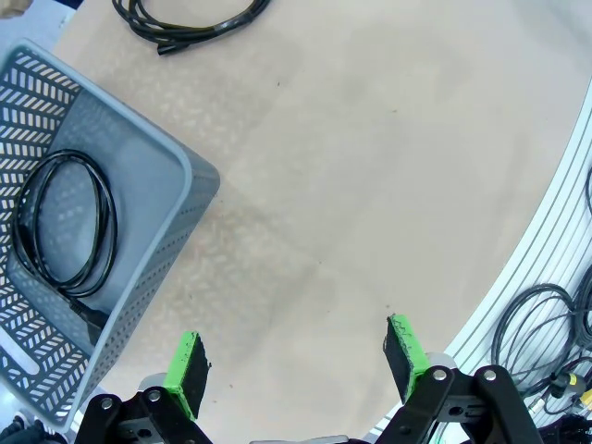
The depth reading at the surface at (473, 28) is 293 mm.
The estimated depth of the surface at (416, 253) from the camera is 327 mm.
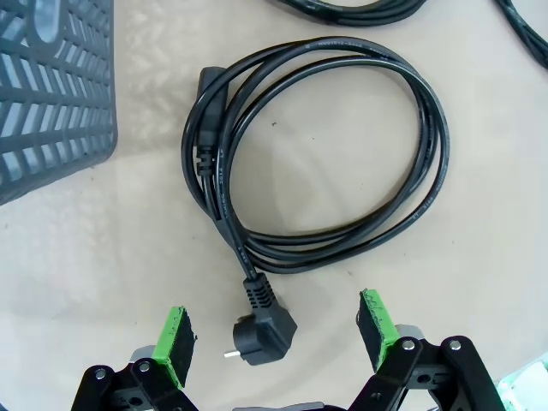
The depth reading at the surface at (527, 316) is 251 mm.
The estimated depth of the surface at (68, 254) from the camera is 197 mm.
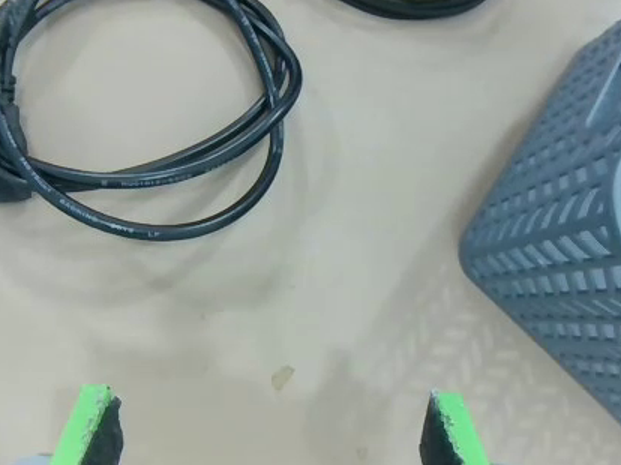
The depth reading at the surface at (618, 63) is 238 mm.
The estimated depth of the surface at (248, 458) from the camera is 239 mm.
